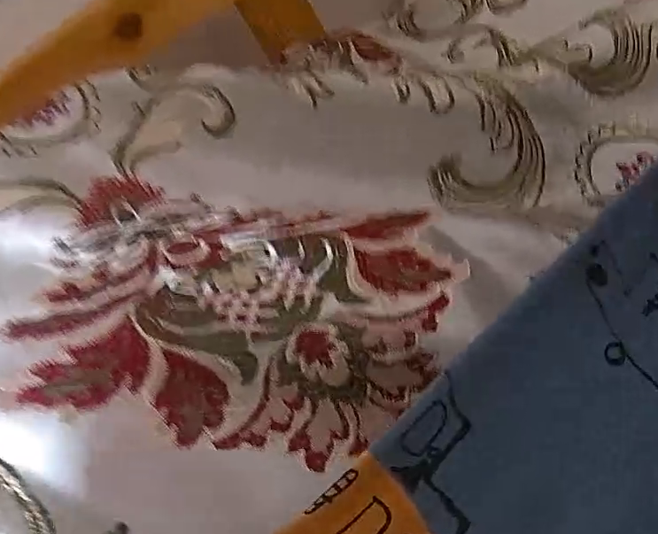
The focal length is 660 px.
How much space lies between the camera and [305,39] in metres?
0.500

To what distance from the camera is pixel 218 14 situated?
0.459 m

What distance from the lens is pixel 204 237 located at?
10.02 inches

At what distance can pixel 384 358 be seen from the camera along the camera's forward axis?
8.20 inches

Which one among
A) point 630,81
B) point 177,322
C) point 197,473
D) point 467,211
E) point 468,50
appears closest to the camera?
point 197,473

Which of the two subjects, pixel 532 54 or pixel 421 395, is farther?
pixel 532 54

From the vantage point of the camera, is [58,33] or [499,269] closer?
[499,269]

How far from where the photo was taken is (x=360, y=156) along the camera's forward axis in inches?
11.86

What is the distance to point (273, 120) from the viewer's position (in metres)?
0.312

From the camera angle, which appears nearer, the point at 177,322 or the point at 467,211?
the point at 177,322

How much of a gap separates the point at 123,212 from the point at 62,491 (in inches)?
5.55

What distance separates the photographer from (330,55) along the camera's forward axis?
1.406ft

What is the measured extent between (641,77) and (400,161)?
0.137m

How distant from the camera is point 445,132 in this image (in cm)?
29.6

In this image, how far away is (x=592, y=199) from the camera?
0.875ft

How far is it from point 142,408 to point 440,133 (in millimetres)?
183

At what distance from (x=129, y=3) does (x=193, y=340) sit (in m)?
0.320

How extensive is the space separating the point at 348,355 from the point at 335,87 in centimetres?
15.0

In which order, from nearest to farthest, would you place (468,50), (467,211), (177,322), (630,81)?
(177,322), (467,211), (630,81), (468,50)

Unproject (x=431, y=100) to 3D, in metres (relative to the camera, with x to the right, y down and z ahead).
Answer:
(0.047, -0.078, 0.294)

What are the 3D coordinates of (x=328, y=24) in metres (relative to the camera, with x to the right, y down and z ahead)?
(0.002, -0.201, 0.514)

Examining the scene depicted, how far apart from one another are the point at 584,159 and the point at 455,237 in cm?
10.2

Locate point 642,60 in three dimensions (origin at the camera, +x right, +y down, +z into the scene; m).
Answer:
(0.160, -0.114, 0.301)
